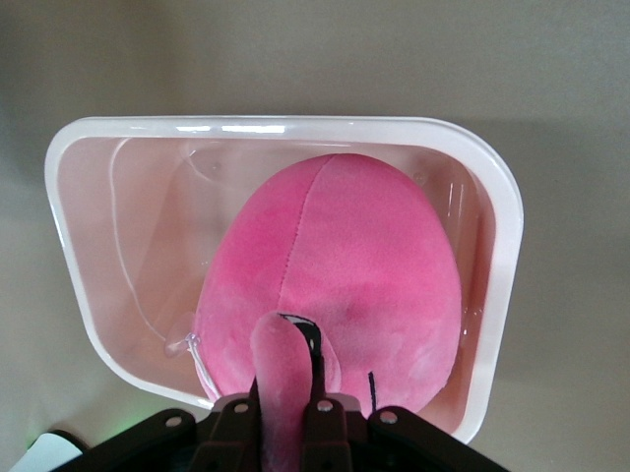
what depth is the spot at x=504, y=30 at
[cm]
27.9 centimetres
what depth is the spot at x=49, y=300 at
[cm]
57.4 centimetres
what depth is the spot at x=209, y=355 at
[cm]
16.9 centimetres
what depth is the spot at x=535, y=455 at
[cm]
40.6 centimetres
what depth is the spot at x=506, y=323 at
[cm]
36.2 centimetres
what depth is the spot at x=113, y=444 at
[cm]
9.9 centimetres
